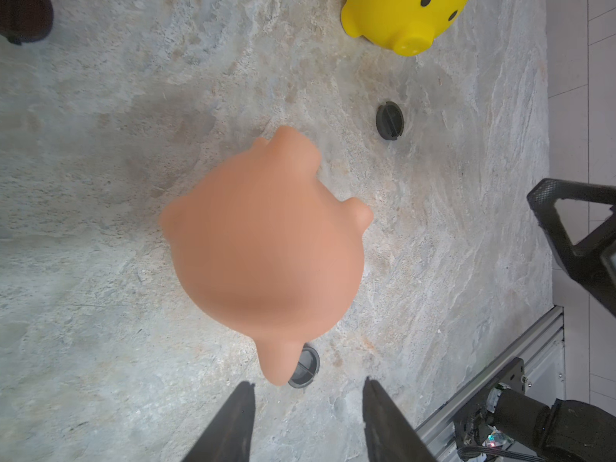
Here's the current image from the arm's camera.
Prompt: Answer this for the image: the spot at pixel (134, 338) closer to the camera than the spot at pixel (495, 371)? Return a boolean.
Response: True

Prompt: Depth estimate for the spot at pixel (607, 394), please. (Unit: inches) Number only.
Response: 20.0

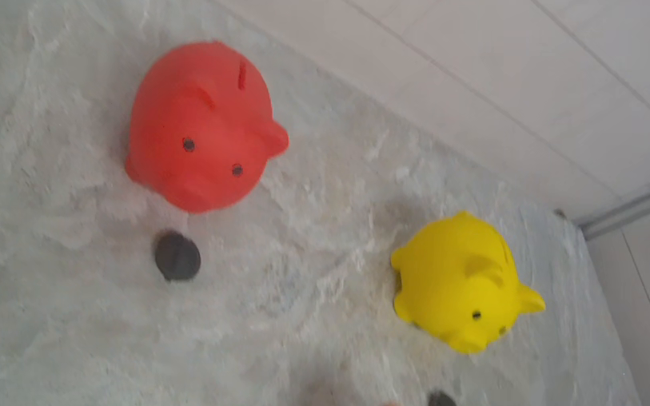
Prompt: Answer this for the image: the spot at pixel (35, 334) closer to the camera than the spot at pixel (350, 323)? Return a boolean.
Response: True

Prompt: Depth estimate for the spot at pixel (332, 48), please. (Unit: inches) Number only.
Response: 24.7

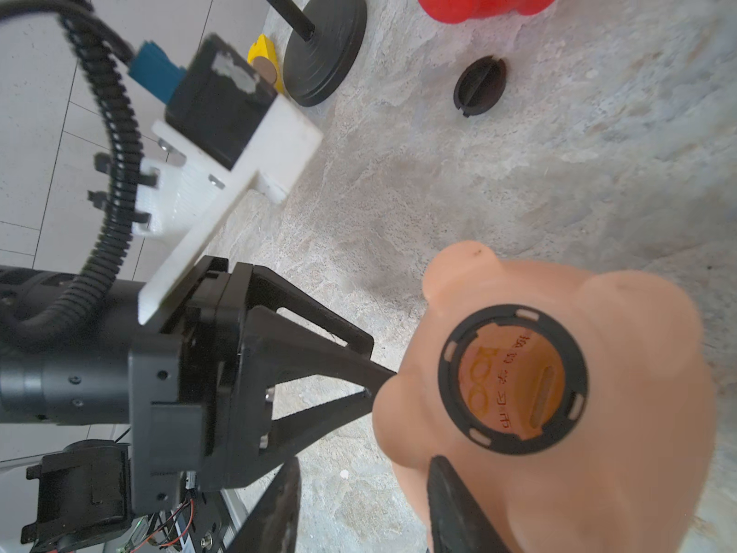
Prompt: Answer this for the image: the spot at pixel (307, 247) closer to the camera than the spot at pixel (428, 396)? Return a boolean.
Response: False

Prompt: Depth estimate for the spot at pixel (676, 93), please. (Unit: inches) Number only.
Response: 6.3

